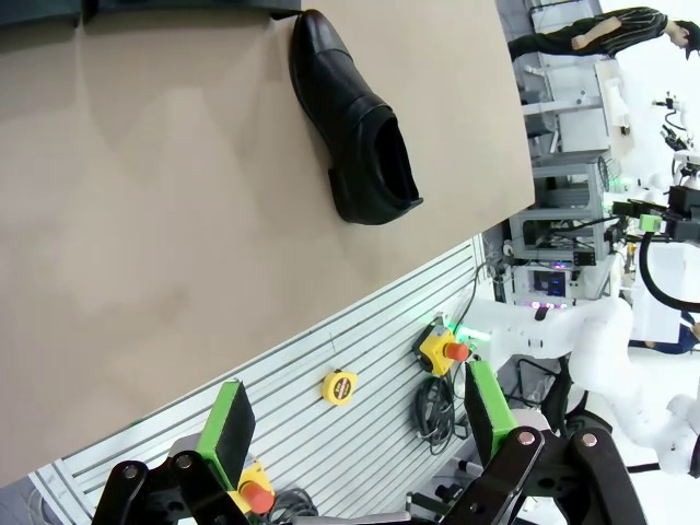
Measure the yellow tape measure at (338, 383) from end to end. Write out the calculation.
True size ≈ 6.2 cm
Edges: (334, 405), (341, 370)
Apparent size = sqrt((341 - 334)^2 + (405 - 370)^2) = 36 px
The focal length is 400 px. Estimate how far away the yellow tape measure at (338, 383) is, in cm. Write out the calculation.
Distance from the camera = focal length * true size / apparent size = 400 * 6.2 / 36 = 68.9 cm
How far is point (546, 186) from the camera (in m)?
2.563
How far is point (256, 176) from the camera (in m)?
0.410
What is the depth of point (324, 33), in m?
0.409
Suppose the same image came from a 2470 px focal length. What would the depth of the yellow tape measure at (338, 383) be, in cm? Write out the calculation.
Distance from the camera = focal length * true size / apparent size = 2470 * 6.2 / 36 = 425.4 cm
